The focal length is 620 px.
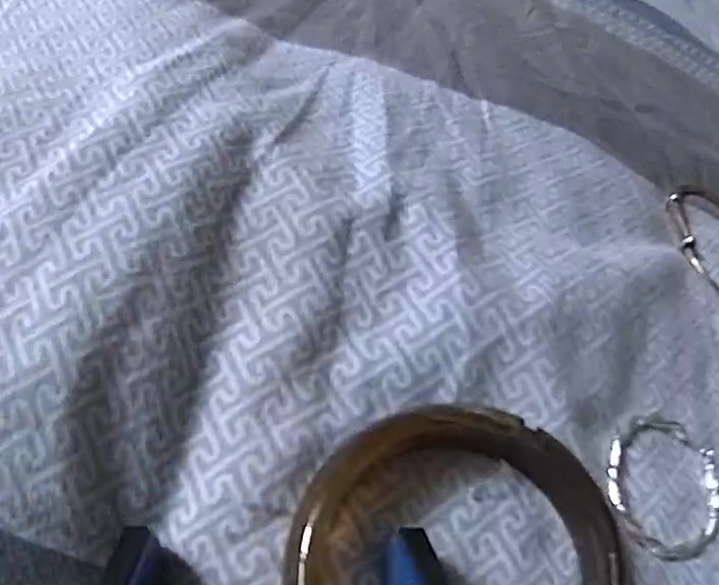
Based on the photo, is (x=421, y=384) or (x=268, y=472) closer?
(x=268, y=472)

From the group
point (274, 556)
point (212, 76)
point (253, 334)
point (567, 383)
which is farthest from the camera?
point (212, 76)

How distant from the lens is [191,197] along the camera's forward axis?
0.14m

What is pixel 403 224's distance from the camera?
0.521 ft

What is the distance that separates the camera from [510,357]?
5.71 inches

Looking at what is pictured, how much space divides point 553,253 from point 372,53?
0.10 meters

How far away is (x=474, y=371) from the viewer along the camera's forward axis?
0.457 ft

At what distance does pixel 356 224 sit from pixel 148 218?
51mm

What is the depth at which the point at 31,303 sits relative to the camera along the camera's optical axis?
11.3 cm

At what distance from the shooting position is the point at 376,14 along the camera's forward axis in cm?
24.2

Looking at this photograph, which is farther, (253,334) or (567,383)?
(567,383)

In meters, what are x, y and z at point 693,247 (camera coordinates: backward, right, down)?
(-0.210, 0.126, -0.020)

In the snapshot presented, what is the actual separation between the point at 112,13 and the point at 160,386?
14.5 cm

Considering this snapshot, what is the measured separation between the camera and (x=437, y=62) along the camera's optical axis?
0.745ft

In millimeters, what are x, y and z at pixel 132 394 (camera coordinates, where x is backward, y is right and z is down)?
(-109, -42, 18)

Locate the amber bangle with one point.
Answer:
[453, 571]

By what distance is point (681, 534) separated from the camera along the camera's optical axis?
0.13 m

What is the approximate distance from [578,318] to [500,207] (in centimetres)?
4.0
